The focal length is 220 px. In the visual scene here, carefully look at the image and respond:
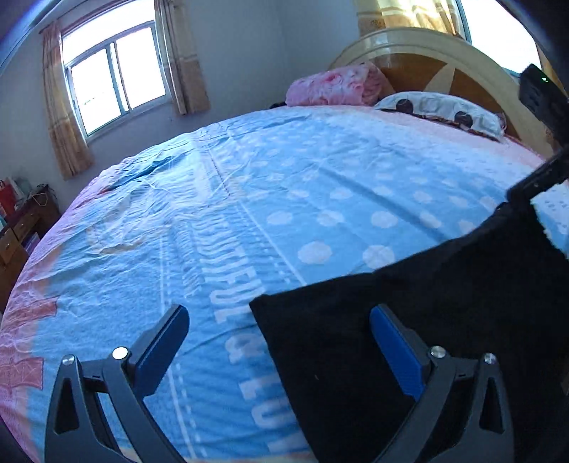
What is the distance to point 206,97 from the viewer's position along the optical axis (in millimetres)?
1614

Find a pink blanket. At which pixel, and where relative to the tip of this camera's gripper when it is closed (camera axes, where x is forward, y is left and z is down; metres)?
[334,86], offset (0.799, -0.310, -0.890)

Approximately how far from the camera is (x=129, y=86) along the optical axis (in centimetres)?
129.4

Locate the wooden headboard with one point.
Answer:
[420, 53]

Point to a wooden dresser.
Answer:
(21, 228)

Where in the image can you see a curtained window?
[114, 78]

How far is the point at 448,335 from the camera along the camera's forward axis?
90mm

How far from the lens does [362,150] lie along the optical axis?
38.0 cm

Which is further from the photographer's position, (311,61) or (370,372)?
(311,61)

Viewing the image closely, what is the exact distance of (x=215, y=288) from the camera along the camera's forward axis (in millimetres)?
184

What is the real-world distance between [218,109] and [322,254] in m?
2.134

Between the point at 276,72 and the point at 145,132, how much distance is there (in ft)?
4.755

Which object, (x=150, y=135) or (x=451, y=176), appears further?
(x=150, y=135)

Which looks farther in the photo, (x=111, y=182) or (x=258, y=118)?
(x=258, y=118)

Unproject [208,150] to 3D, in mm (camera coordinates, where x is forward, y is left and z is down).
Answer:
(567, 199, -268)

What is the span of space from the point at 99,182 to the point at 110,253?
0.749 meters

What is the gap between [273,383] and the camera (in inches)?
4.57

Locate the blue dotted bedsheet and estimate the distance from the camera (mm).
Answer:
[285, 185], 313 mm

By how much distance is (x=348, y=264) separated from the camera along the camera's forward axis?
182mm

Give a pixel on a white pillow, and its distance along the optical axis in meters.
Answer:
(441, 110), 0.547 meters

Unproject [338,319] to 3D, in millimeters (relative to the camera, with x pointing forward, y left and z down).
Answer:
(114, -34, 43)

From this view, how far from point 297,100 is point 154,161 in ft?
3.029

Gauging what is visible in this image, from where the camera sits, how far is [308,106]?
3.231ft
